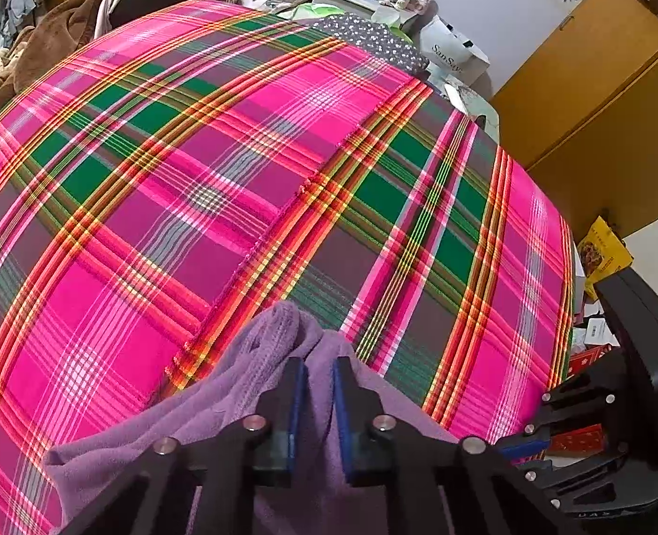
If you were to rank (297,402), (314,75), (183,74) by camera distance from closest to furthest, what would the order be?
(297,402) → (183,74) → (314,75)

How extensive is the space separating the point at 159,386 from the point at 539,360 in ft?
1.028

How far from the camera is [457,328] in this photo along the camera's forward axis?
7.90 inches

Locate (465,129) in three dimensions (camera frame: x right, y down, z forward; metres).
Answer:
(0.173, -0.177, 0.312)

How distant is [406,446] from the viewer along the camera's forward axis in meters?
0.064

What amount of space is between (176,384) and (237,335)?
45mm

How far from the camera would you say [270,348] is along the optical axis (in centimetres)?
12.3

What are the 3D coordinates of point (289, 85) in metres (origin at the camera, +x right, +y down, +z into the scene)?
(-0.037, -0.180, 0.245)

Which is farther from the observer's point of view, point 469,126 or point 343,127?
point 469,126

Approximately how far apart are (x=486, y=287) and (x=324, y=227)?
0.487 feet

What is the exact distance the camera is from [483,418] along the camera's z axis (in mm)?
180

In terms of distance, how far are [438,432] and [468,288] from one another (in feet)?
0.406

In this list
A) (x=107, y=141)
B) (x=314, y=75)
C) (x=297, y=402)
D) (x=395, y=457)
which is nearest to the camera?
(x=395, y=457)

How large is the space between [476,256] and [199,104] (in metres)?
0.275

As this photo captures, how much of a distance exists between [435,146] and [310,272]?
0.201m

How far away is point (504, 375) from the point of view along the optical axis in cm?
20.0

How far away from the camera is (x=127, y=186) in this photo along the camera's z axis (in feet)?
0.535

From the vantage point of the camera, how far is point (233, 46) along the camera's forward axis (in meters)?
0.255

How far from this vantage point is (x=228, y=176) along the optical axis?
7.41 inches

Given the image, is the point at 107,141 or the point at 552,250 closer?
the point at 107,141

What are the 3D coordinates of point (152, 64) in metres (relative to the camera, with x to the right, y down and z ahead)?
(-0.185, -0.224, 0.215)

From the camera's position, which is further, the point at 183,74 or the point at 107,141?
the point at 183,74

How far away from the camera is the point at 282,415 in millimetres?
78
